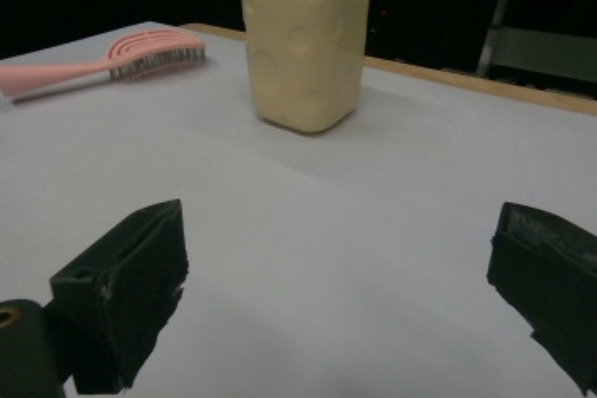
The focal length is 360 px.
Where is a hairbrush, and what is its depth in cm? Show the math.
Location: (99, 62)
Endpoints: (0, 89), (198, 40)
Size in pixels = √((198 - 0)² + (89 - 40)²) = 204 px
Actual size ≈ 21.1 cm
Depth = focal length · actual size / size in pixels = 360 · 21.1 / 204 = 37.2 cm
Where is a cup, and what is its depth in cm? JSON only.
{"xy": [306, 62], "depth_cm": 27.3}
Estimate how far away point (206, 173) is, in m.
0.278
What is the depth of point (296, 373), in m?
0.159
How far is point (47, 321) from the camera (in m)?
0.059
